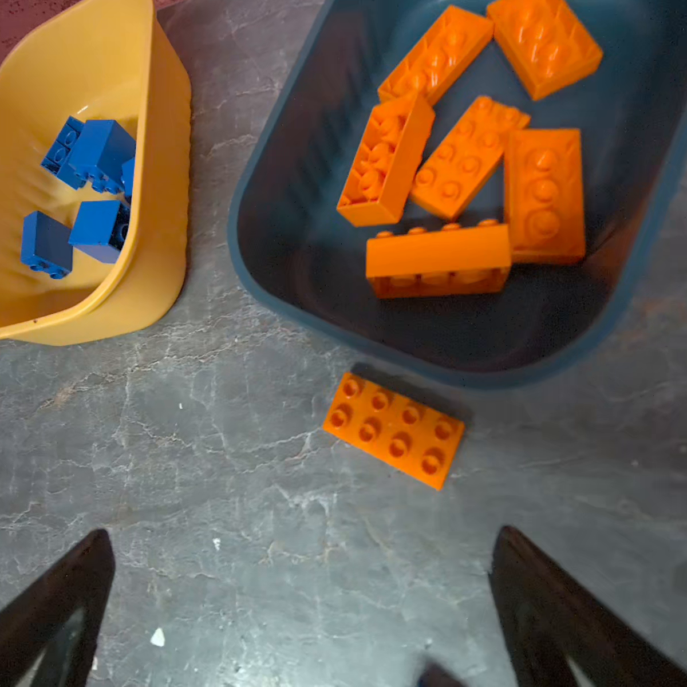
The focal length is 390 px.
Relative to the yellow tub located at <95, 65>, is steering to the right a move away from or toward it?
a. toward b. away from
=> b
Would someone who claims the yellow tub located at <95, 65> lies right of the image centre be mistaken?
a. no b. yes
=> b
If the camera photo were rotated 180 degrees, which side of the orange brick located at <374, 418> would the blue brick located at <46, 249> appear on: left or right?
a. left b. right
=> b
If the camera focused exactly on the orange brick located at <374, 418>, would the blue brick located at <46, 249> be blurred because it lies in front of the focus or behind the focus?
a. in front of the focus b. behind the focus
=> b
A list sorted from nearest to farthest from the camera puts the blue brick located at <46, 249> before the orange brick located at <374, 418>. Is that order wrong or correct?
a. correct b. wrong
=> b
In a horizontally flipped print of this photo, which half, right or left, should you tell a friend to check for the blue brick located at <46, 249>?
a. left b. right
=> b
